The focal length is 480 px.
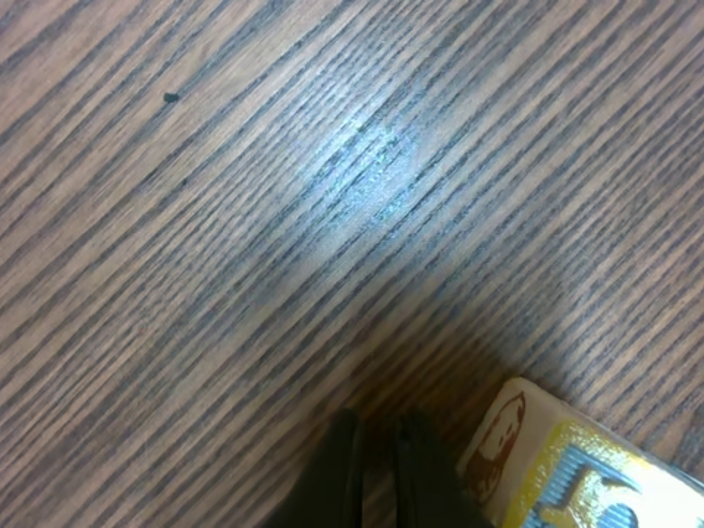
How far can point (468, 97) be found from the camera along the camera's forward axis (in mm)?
98

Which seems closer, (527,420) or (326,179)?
(527,420)

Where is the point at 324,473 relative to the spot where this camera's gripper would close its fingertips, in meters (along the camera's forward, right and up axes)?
(-0.027, -0.008, 0.004)

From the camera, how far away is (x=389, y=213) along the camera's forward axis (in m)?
0.10

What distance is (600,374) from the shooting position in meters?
0.09

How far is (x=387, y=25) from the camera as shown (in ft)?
0.33

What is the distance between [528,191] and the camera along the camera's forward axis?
9.6 cm

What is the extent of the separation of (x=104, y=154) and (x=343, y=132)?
5.2cm

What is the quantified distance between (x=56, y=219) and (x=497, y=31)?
10.3cm

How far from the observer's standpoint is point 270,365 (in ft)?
0.33

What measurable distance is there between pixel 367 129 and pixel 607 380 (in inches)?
2.79

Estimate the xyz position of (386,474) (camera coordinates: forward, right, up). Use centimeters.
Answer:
(9.6, 0.7, -4.3)

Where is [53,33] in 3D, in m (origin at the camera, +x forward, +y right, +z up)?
(0.107, -0.066, 0.051)

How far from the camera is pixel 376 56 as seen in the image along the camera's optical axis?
3.95 inches

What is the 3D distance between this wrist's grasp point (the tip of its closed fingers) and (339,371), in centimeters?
1.4

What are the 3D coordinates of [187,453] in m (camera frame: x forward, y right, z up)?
(0.101, -0.034, -0.040)

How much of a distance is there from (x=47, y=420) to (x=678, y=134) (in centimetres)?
14.5

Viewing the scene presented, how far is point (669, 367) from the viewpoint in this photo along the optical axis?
92 millimetres

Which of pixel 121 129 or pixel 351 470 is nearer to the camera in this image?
pixel 351 470

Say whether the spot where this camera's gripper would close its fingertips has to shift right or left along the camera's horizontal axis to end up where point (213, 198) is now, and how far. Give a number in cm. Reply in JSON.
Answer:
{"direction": "left", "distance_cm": 3.3}

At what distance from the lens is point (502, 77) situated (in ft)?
0.32

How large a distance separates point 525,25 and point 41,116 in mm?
106

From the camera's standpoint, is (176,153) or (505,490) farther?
(176,153)

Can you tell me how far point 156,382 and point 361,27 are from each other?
87 millimetres
